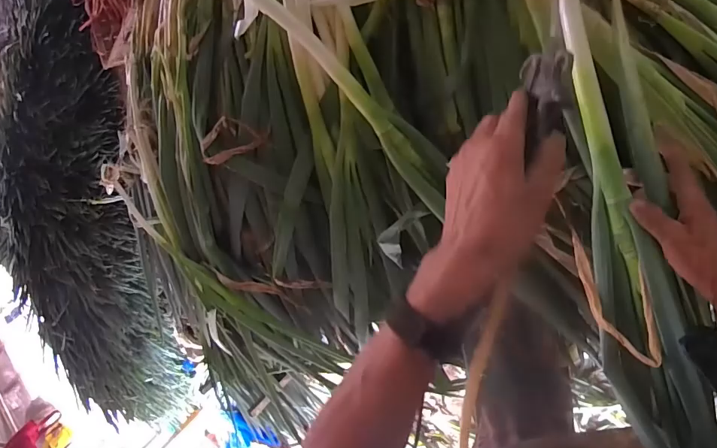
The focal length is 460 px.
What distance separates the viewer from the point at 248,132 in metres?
0.70

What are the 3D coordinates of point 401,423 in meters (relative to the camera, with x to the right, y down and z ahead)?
(0.023, 0.149, 0.326)

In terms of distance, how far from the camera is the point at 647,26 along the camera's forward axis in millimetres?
448

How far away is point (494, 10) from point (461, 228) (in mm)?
353

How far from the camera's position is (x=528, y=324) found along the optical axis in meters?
0.72

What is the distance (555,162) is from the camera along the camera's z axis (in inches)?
12.68

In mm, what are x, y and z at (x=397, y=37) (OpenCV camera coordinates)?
(46, -263, 625)

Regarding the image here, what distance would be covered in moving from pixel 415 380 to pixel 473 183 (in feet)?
0.50

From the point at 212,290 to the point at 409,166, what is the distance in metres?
0.47

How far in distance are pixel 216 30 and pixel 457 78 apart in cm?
42.0

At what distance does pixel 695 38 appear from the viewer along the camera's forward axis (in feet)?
1.36

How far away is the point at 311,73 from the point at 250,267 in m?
0.36

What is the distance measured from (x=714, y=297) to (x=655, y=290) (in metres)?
0.07

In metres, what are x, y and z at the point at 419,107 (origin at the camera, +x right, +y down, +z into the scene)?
(0.083, -0.163, 0.633)

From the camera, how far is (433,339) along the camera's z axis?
12.88 inches

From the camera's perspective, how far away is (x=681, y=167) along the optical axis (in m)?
0.33

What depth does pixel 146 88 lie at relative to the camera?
84.2 cm

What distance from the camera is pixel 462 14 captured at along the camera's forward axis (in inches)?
21.59
